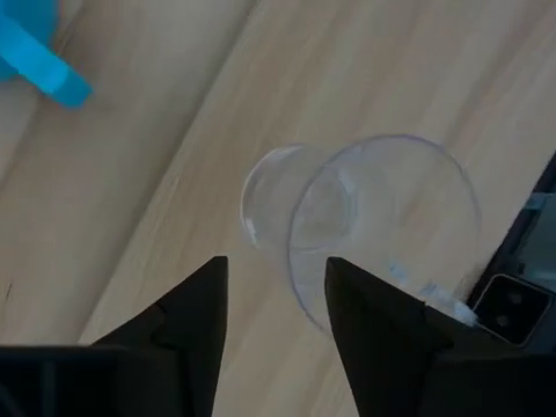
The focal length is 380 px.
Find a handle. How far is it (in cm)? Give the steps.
Position in the image: (30, 58)
Opposite edges: (22, 75), (45, 48)
Apparent span = √((45 − 22)² + (75 − 48)²) = 35 px
Physical span ≈ 1.3 cm
Distance from the camera = focal length × physical span ÷ apparent span = 380 × 1.3 ÷ 35 = 14.1 cm
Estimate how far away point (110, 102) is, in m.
0.218
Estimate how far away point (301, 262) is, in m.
0.215
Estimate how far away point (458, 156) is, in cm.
22.3
